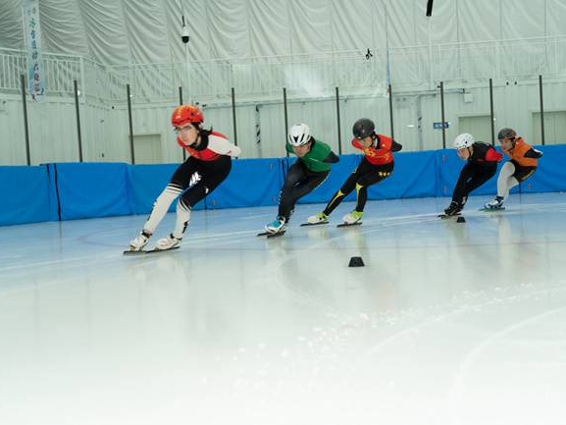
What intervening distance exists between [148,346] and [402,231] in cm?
522

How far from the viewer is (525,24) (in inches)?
835

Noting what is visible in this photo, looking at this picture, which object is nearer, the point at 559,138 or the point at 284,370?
the point at 284,370

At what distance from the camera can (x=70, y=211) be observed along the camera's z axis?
13.8 m

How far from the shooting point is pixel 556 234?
6.13 m

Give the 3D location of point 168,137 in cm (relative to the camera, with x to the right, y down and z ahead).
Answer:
(-360, -234, 2070)

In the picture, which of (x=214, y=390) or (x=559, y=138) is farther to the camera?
(x=559, y=138)

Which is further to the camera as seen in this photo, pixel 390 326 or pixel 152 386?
pixel 390 326

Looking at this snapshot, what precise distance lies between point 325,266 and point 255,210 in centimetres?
953

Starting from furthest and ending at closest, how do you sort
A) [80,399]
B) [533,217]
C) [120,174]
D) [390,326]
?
[120,174], [533,217], [390,326], [80,399]

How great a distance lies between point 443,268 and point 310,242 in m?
2.41

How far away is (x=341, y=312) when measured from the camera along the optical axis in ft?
9.74

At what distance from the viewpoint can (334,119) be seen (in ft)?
65.0

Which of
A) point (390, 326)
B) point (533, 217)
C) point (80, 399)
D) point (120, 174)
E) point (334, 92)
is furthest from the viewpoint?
point (334, 92)

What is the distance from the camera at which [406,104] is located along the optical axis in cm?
1976

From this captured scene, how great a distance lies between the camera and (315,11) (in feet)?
73.8

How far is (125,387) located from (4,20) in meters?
21.1

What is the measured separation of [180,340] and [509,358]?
1.23m

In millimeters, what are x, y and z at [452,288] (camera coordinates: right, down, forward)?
(896, 399, 3484)

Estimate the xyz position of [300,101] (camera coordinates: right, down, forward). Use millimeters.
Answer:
(533, -3345, 19892)

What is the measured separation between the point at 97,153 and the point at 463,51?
37.4 feet

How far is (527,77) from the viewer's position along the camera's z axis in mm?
19313

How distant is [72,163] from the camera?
1414cm
